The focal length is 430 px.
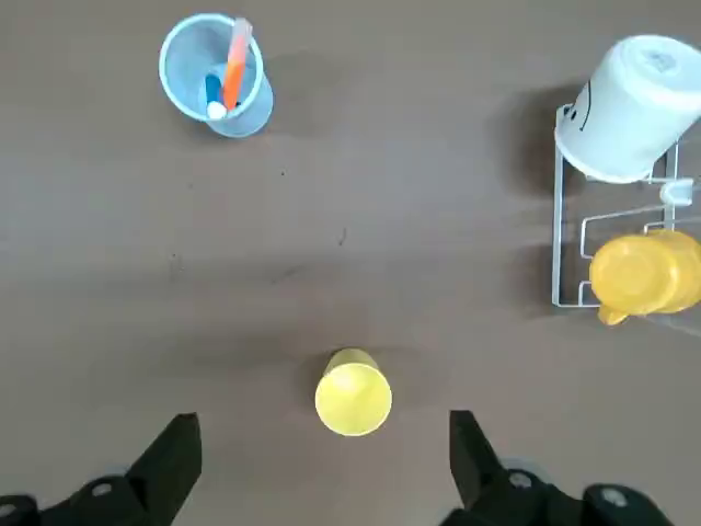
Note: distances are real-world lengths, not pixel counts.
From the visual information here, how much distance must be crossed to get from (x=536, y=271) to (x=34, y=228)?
22.54 inches

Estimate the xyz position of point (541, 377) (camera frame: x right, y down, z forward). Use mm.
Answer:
(226, 134, 504)

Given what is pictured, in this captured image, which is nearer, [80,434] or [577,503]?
[577,503]

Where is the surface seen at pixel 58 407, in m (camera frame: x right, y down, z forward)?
(-0.348, 0.169, 0.499)

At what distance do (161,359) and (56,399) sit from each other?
0.136 meters

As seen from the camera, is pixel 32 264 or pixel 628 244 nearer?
pixel 628 244

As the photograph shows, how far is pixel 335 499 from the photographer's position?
0.519 meters

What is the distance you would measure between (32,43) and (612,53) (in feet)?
1.851

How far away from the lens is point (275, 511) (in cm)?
51.9

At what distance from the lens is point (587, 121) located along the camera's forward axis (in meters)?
0.360

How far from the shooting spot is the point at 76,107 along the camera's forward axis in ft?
1.506

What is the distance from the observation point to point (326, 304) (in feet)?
1.609

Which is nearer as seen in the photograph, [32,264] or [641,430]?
[32,264]

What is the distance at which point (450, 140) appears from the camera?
0.469m

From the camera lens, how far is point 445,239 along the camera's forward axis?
483 millimetres

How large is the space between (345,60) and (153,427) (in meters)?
0.478

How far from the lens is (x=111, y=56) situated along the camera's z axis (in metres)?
0.453
